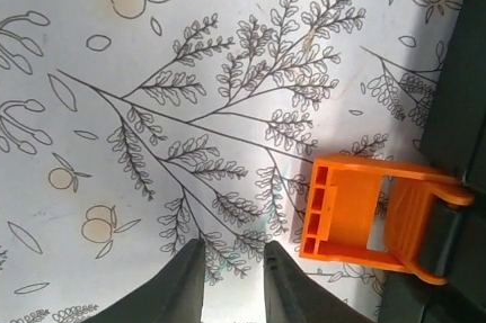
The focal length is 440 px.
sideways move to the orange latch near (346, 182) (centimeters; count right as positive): 3.9
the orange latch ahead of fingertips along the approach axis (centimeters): 1.6
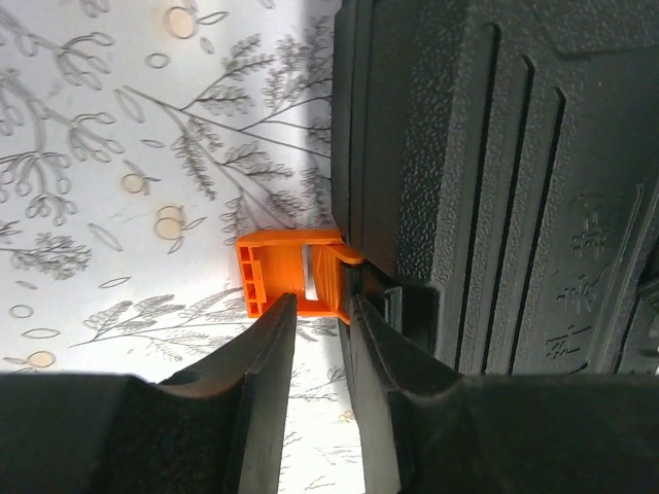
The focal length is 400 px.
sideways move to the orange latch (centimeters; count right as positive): -2.1
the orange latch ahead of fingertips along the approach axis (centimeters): 2.2
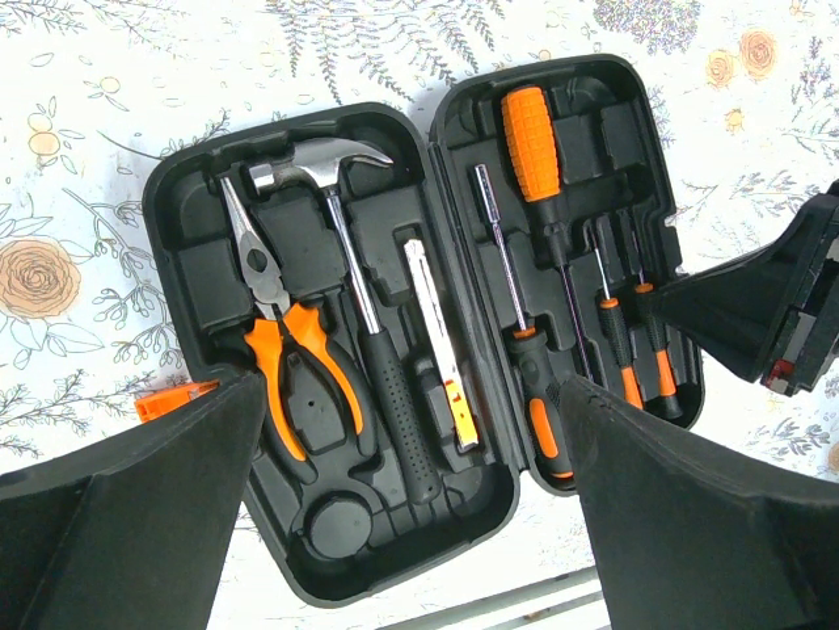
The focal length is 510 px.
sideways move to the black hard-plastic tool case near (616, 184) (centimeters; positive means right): 12.8
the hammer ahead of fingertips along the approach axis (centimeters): 14.8
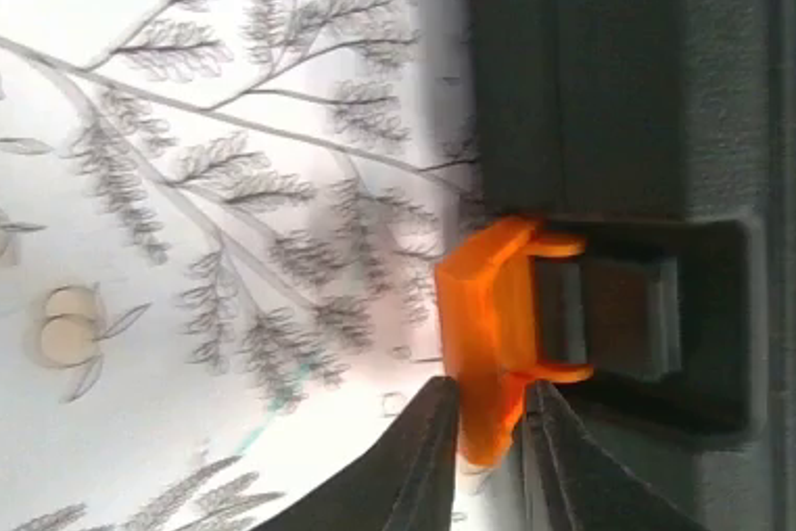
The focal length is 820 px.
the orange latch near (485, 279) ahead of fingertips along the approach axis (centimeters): 1.2
